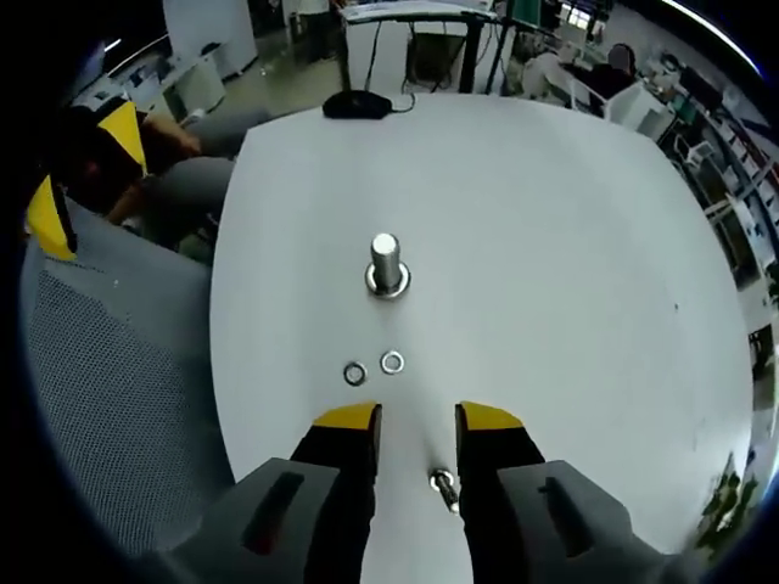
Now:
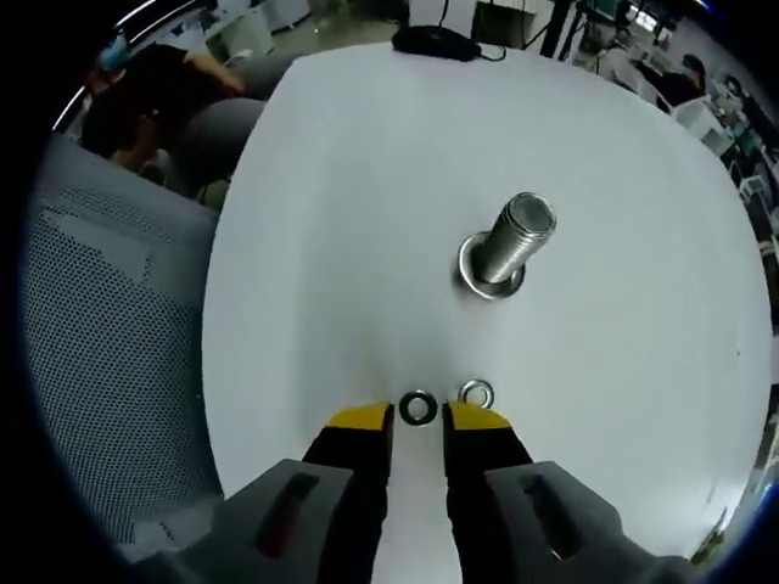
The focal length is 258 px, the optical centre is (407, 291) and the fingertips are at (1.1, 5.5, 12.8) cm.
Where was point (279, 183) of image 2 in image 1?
[250, 245]
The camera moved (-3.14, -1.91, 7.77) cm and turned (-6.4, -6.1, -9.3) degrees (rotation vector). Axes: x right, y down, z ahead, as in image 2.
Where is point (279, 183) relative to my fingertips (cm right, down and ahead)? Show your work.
Same point in image 1: (250, 245)
Lens distortion: too large to triangulate
Depth by eye: about 16.3 cm
Right of the camera: about -9.5 cm
Down from the camera: about -8.1 cm
Offset = (right, down, depth) - fingertips = (-9.5, -8.1, 16.3) - (1.1, 5.5, 12.8) = (-10.6, -13.6, 3.5) cm
Between the fingers? no
